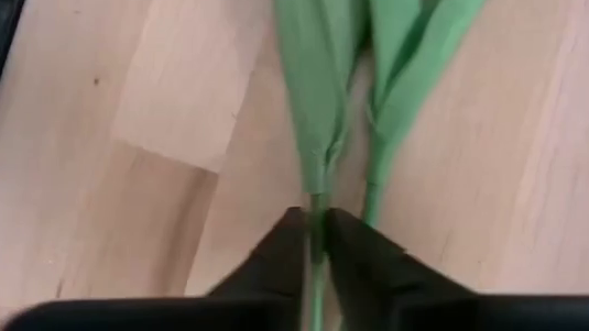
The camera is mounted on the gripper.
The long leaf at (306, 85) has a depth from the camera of 4 inches.
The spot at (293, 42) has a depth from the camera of 4 inches.
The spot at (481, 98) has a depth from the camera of 4 inches.
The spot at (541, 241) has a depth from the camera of 4 inches.
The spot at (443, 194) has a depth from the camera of 4 inches.
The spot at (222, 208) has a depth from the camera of 4 inches.
